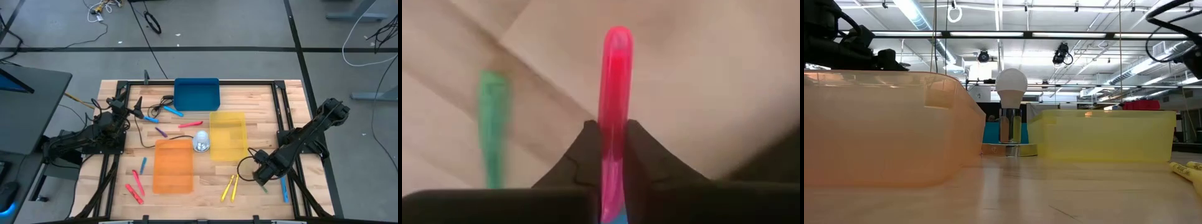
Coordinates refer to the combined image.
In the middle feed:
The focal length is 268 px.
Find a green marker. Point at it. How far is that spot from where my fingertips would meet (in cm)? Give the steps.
Where the fingertips would meet: pixel (606, 133), depth ≈ 10.9 cm
Green marker: pixel (492, 123), depth ≈ 15.2 cm
Forward = object depth − fingertip depth = 15.2 − 10.9 = 4.3 cm
Right of the fingertips ≈ -6.1 cm
Down from the fingertips ≈ 0.1 cm
Total distance = √(forward² + right² + down²) = √(4.3² + (-6.1)² + 0.1²) = 7.5 cm
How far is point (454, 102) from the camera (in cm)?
14.9
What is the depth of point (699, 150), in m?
0.171
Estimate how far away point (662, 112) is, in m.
0.157
